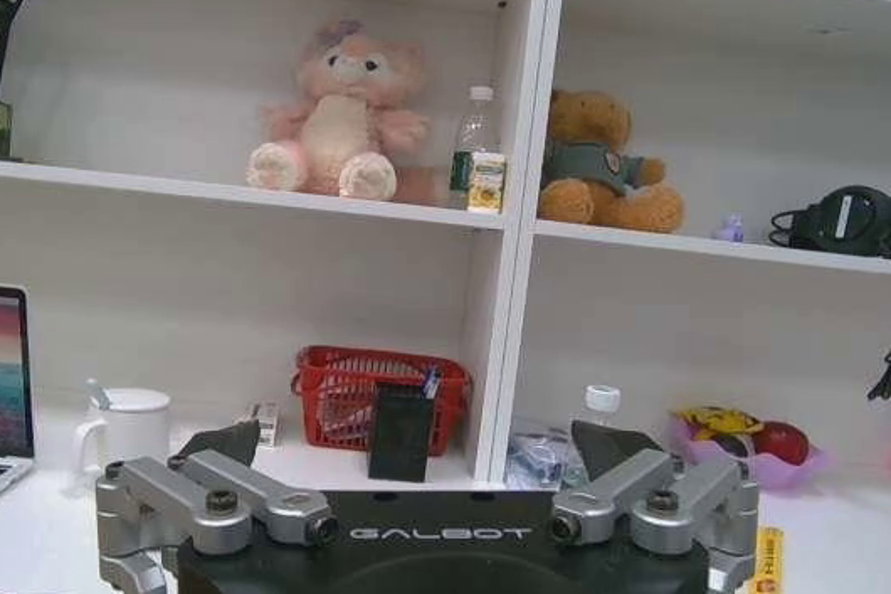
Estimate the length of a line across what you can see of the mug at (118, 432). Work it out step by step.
Real span ~ 9.7 cm
Opposite edges: (74, 432), (168, 432)
Span in pixels = 168 - 74 = 94 px
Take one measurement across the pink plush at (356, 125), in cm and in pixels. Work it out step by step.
Real span ~ 18.4 cm
Opposite edges: (301, 102), (418, 151)
Span in pixels = sqrt((418 - 301)**2 + (151 - 102)**2) = 127 px
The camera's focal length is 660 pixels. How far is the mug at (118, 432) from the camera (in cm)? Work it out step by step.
Depth = focal length * real span / span in pixels = 660 * 9.7 / 94 = 68.1 cm
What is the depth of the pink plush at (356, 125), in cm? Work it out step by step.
Depth = focal length * real span / span in pixels = 660 * 18.4 / 127 = 95.6 cm
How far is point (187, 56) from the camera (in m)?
1.021
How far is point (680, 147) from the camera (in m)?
1.067
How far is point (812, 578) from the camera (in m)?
0.680
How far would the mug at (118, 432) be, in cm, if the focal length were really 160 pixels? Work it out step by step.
Depth = focal length * real span / span in pixels = 160 * 9.7 / 94 = 16.5 cm
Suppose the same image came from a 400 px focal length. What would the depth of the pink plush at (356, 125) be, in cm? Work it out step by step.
Depth = focal length * real span / span in pixels = 400 * 18.4 / 127 = 58.0 cm
